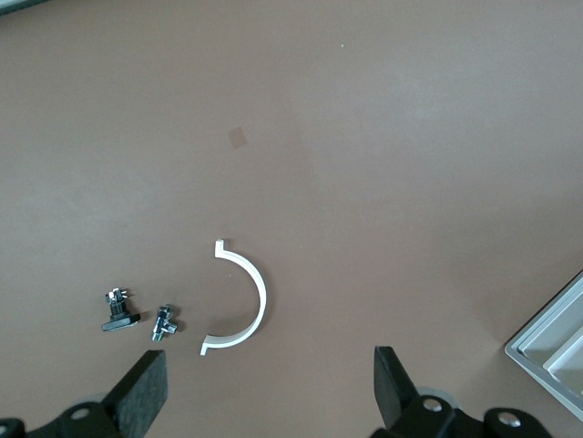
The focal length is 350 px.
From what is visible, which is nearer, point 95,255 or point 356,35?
point 356,35

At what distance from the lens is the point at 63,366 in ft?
2.012

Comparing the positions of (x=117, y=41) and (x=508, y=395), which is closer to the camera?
(x=117, y=41)

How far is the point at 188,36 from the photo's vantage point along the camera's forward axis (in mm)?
544

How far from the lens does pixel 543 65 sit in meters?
0.536

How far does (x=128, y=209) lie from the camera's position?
579 mm

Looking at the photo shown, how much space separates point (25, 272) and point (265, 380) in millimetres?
450

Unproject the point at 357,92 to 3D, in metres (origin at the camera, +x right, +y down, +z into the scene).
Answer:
(0.098, -0.203, 0.548)

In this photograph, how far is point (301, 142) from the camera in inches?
22.02

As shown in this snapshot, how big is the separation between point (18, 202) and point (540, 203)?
0.853 metres

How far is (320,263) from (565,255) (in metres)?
0.399

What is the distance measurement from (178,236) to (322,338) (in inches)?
11.58

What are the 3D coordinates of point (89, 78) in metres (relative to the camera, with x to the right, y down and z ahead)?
(-0.325, -0.228, 0.555)

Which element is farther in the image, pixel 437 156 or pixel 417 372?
pixel 417 372

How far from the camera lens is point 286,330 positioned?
596mm

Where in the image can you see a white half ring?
(263, 299)

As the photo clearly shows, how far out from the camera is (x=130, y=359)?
1.998ft

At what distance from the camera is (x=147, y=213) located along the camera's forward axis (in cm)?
57.9

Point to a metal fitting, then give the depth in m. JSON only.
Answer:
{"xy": [166, 321], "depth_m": 0.584}
